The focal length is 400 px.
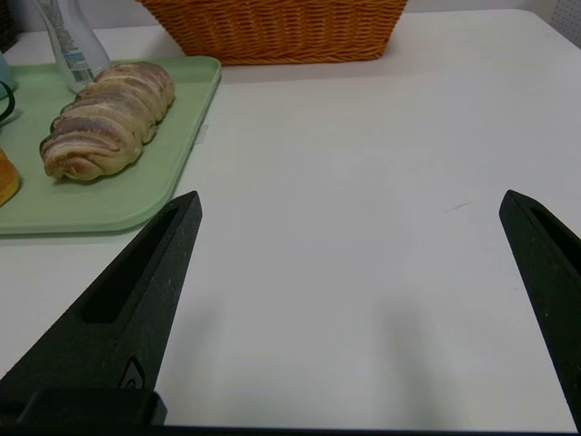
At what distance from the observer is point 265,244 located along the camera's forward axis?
0.241 meters

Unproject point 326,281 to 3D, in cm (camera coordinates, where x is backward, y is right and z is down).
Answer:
(-21.7, 2.0, 3.5)

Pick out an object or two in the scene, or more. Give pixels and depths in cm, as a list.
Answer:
- bottle (71,45): 38.7 cm
- orange basket (276,27): 42.6 cm

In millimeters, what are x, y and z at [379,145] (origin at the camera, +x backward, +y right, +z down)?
(-317, 73, -59)

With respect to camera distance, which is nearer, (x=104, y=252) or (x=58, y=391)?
(x=58, y=391)

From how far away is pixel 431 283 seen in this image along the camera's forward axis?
209mm

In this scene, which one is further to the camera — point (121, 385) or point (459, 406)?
point (459, 406)

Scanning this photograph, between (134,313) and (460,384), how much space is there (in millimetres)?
144

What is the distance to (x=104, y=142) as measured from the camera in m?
0.290

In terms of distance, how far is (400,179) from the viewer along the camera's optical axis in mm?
280

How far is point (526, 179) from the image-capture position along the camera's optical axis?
26.9cm

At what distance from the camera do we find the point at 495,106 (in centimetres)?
35.6

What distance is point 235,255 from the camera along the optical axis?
9.30 inches

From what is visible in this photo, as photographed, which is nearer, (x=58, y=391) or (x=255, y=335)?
(x=58, y=391)

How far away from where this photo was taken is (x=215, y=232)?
253 millimetres

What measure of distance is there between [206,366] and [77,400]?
0.131 m

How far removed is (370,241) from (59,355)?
0.187 m

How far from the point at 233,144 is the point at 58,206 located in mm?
135
